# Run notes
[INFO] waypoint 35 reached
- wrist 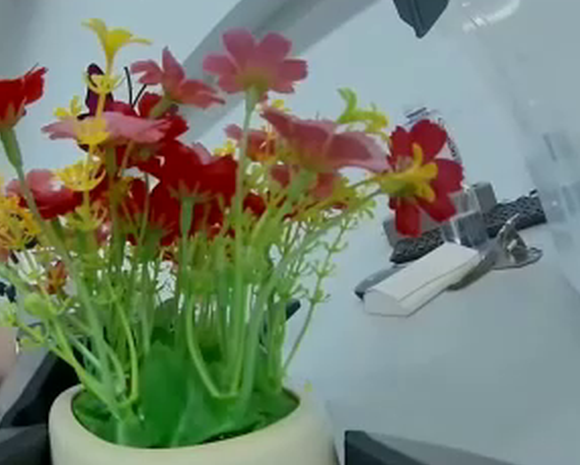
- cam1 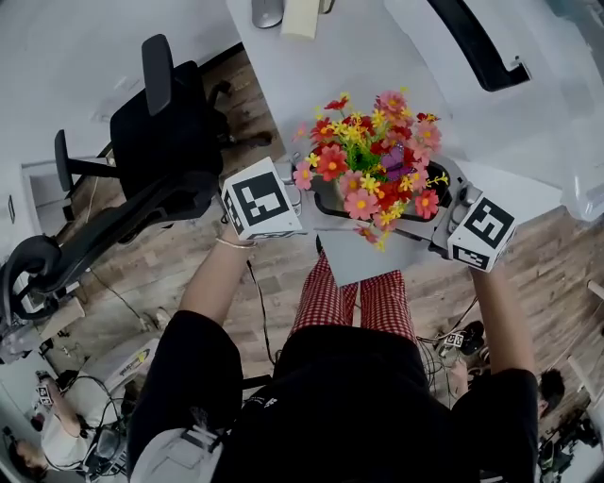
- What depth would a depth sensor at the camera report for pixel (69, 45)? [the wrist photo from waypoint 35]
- From the lens, pixel (69, 45) is about 110.9 centimeters away.
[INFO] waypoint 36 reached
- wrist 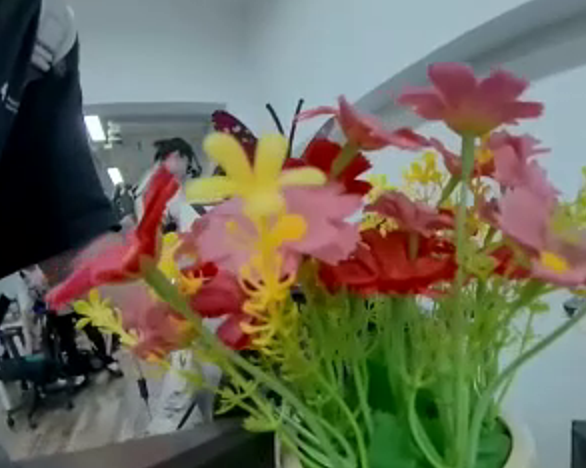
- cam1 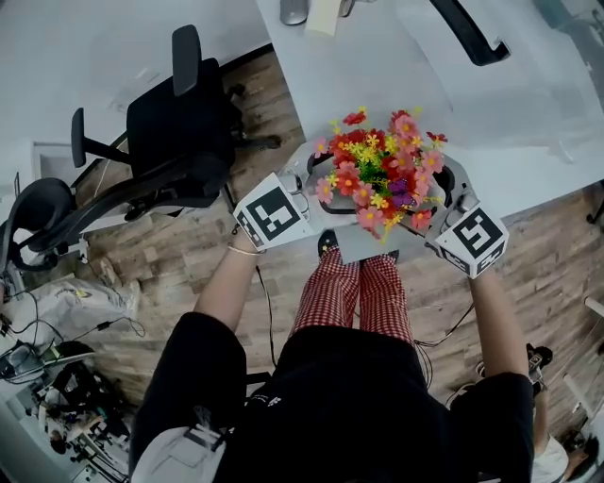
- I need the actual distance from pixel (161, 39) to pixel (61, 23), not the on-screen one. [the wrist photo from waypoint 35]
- Between pixel (161, 39) and pixel (61, 23), the distance is 83.1 centimeters.
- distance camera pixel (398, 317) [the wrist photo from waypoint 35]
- The distance from the camera to pixel (398, 317) is 31.3 centimeters.
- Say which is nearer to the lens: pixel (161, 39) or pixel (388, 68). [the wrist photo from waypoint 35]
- Of pixel (161, 39) and pixel (388, 68), the camera is closer to pixel (388, 68).
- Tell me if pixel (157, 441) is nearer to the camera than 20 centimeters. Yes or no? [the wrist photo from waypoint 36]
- yes
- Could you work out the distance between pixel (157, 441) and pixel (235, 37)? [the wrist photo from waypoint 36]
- Pixel (157, 441) and pixel (235, 37) are 299.5 centimeters apart.
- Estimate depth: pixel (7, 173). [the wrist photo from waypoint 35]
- Pixel (7, 173) sits 178.3 centimeters from the camera.
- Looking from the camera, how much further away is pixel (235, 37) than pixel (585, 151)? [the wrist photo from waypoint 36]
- Compared with pixel (585, 151), pixel (235, 37) is farther from the lens by 199.0 centimeters.
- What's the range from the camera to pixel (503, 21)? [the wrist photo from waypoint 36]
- Pixel (503, 21) lies at roughly 58.8 centimeters from the camera.
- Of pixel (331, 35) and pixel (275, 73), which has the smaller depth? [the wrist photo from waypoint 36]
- Looking at pixel (331, 35) and pixel (275, 73), what sits nearer the lens is pixel (331, 35).
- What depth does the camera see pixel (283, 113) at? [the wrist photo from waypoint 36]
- The camera's distance to pixel (283, 113) comes out to 190.7 centimeters.
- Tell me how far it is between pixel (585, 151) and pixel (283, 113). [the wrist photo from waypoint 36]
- From pixel (585, 151) to pixel (283, 113) it is 167.3 centimeters.
